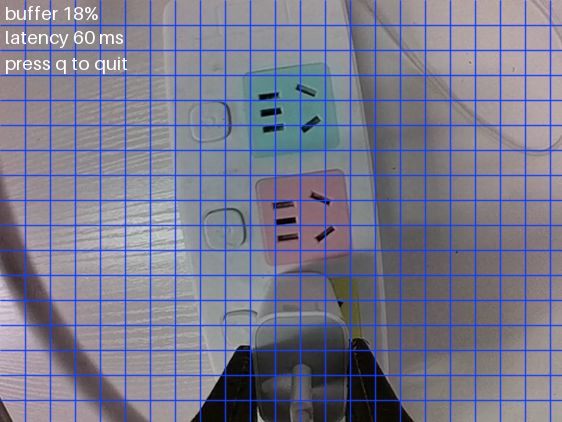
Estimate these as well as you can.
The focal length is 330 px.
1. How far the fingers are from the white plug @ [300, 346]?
0.9 centimetres.
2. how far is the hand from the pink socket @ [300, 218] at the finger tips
5.0 centimetres.
